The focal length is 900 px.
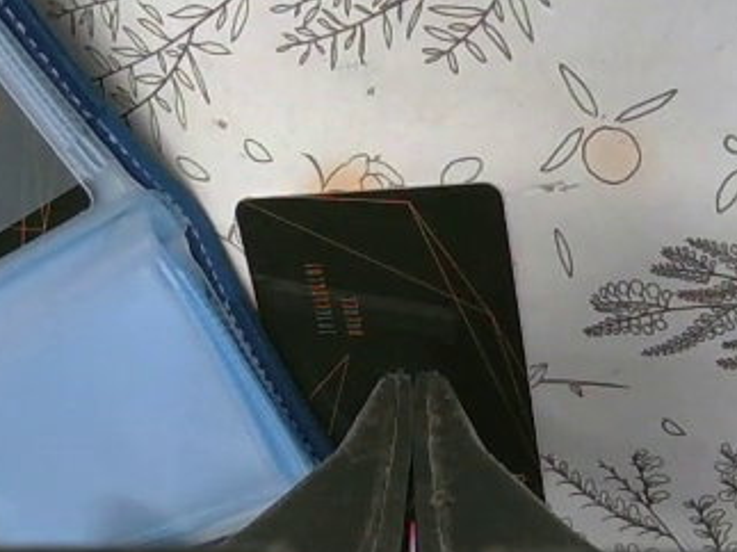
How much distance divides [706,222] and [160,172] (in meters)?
0.100

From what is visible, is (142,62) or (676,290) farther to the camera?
(142,62)

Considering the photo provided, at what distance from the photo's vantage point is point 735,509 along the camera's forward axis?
151mm

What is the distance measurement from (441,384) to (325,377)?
1.77 inches

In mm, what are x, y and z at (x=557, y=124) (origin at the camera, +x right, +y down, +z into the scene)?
(30, -24, 141)

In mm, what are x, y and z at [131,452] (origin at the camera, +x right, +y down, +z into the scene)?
(-50, 38, 193)

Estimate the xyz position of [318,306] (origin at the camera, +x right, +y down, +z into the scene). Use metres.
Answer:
(-0.009, 0.006, 0.173)

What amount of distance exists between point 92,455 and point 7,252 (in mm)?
48

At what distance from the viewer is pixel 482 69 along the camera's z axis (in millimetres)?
143

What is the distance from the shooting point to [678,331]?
0.473 ft

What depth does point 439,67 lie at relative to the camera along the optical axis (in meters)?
0.146

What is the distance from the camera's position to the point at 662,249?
14.1cm

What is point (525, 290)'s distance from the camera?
0.503 ft

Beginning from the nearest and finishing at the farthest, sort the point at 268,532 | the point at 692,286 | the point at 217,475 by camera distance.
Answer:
1. the point at 268,532
2. the point at 692,286
3. the point at 217,475

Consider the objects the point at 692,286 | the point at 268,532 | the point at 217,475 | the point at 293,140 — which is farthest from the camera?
the point at 217,475

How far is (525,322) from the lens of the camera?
0.156 meters

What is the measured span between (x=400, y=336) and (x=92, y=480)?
0.270 feet

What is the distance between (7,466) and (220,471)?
0.061 meters

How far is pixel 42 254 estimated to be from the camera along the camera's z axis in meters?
0.182

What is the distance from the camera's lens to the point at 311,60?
155 millimetres

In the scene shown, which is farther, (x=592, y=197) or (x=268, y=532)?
(x=592, y=197)

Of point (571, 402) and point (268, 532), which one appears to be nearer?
point (268, 532)

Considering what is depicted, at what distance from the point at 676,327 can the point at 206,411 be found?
92mm
